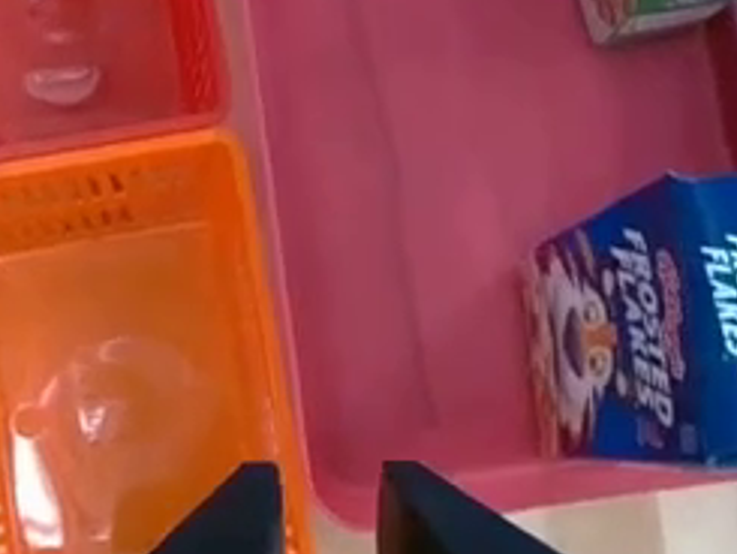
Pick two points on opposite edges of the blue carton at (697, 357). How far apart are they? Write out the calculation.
True size ~ 6.9 cm
Endpoints: (675, 175), (711, 465)
Size in pixels = sqrt((711 - 675)**2 + (465 - 175)**2) = 292 px
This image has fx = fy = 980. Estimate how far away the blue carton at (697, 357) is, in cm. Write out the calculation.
Depth = focal length * true size / size in pixels = 980 * 6.9 / 292 = 23.2 cm
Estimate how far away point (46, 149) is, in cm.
30.1
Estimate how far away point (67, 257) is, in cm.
35.4
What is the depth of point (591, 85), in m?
0.36
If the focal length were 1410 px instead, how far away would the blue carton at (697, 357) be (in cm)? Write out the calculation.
Depth = focal length * true size / size in pixels = 1410 * 6.9 / 292 = 33.3 cm
